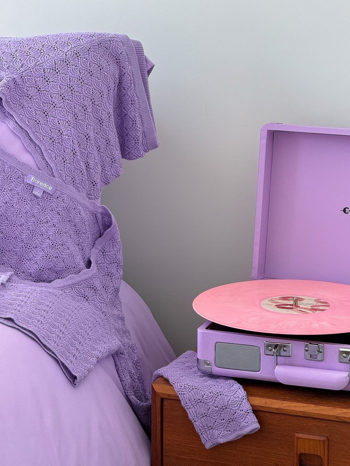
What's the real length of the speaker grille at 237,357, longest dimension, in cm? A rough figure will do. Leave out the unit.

6

